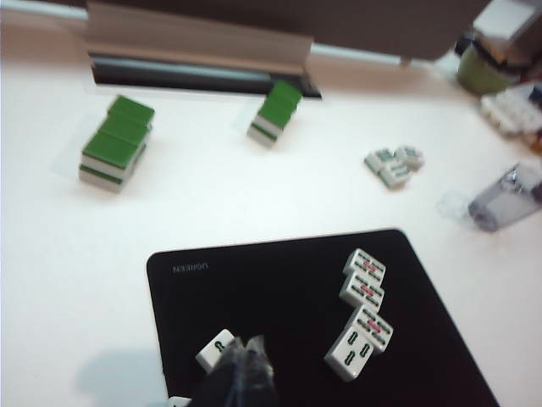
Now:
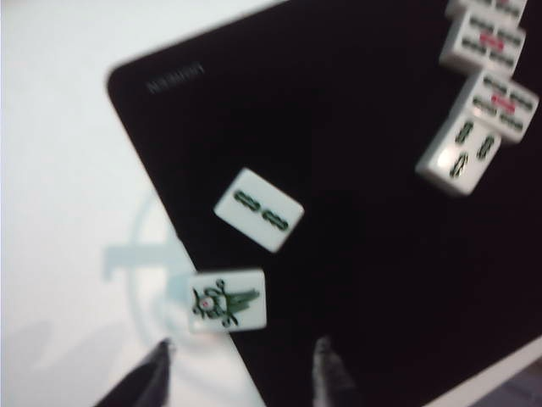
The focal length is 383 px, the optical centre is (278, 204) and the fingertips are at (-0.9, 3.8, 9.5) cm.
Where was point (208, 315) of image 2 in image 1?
out of view
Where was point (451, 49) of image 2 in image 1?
[345, 290]
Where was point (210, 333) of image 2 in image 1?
out of view
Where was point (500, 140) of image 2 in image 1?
[372, 347]
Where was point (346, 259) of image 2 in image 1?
out of view
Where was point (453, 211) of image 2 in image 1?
[345, 390]
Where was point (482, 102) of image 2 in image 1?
[362, 322]
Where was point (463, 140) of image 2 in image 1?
[352, 342]
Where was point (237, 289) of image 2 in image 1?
out of view
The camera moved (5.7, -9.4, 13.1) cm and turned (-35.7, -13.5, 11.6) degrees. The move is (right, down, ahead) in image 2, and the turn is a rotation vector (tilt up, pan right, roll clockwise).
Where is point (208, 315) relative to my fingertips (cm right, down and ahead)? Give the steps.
Same point in image 1: out of view, so can't triangulate
Estimated depth ~ 21.4 cm
Right of the camera = (x - centre x) * depth / focal length = (208 - 278) * 21.4 / 383 = -3.9 cm
Down from the camera = (y - centre y) * depth / focal length = (315 - 204) * 21.4 / 383 = 6.2 cm
Offset = (right, down, depth) - fingertips = (-3.9, 6.2, 21.4) - (-0.9, 3.8, 9.5) = (-3.0, 2.4, 11.9) cm
Between the fingers? no
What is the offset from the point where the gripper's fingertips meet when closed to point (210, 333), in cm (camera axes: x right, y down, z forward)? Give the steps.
Same point in image 1: out of view, so can't triangulate
Estimated depth ~ 23.8 cm
Right of the camera = (x - centre x) * depth / focal length = (210 - 278) * 23.8 / 383 = -4.2 cm
Down from the camera = (y - centre y) * depth / focal length = (333 - 204) * 23.8 / 383 = 8.0 cm
Offset = (right, down, depth) - fingertips = (-4.2, 8.0, 23.8) - (-0.9, 3.8, 9.5) = (-3.3, 4.2, 14.3) cm
Between the fingers? no
